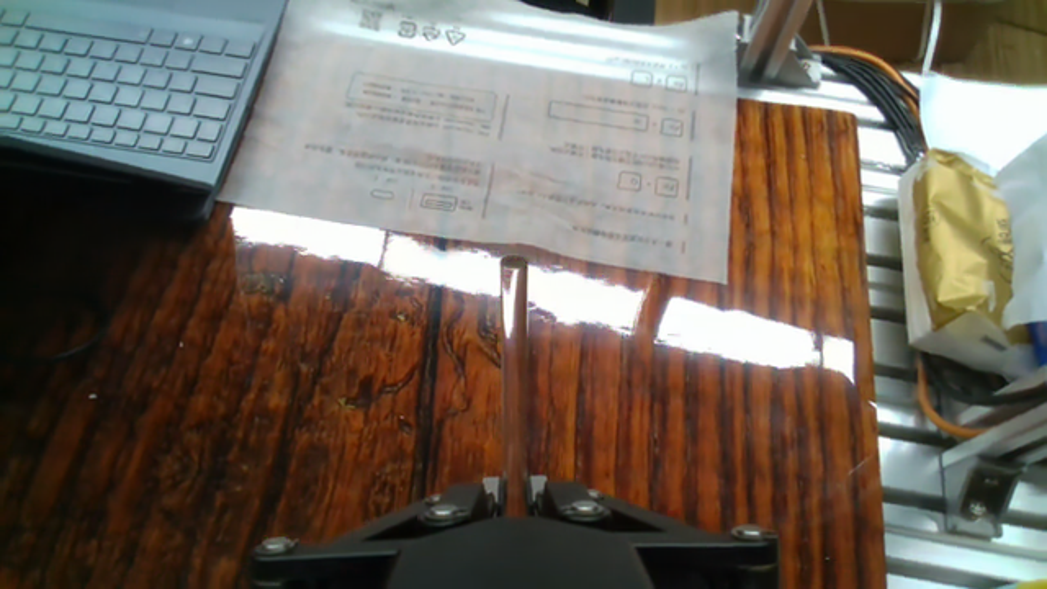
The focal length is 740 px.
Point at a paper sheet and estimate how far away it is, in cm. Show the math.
Location: (499, 121)
Opposite edges: (266, 82), (732, 148)
Size in pixels = √((732 − 266)² + (148 − 82)²) = 471 px
Real size ≈ 34.4 cm
Depth = focal length × real size ÷ size in pixels = 740 × 34.4 ÷ 471 = 54.0 cm
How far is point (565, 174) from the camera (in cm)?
51.9
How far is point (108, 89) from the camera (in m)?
0.516
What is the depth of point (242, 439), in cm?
42.8
